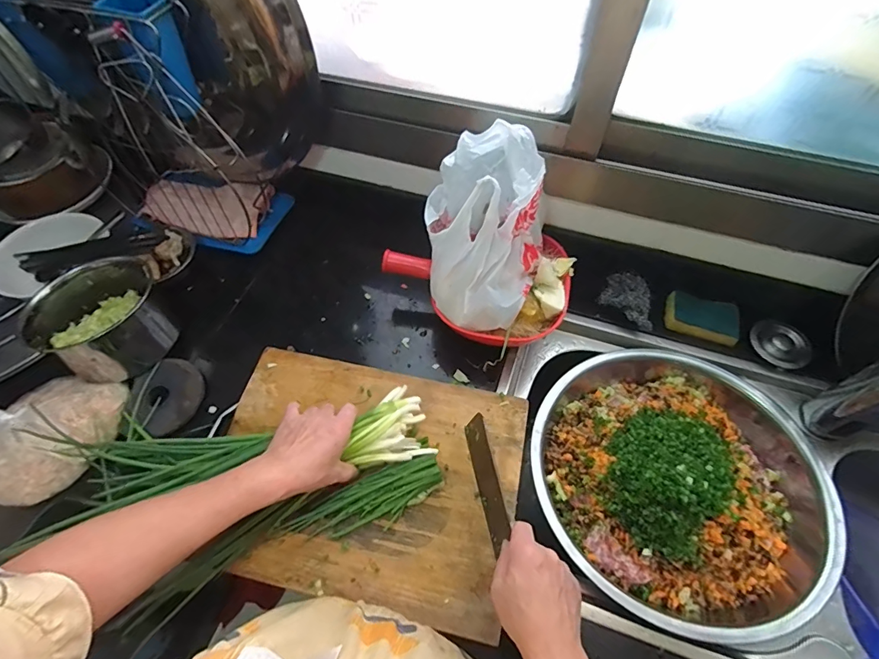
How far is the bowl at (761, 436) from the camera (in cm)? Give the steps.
Endpoints: (534, 494), (837, 494)
Actual size ≈ 41.3 cm
Apparent size = 837 - 534 = 303 px
Focal length ≈ 440 px
Depth = focal length * actual size / apparent size = 440 * 41.3 / 303 = 60.0 cm
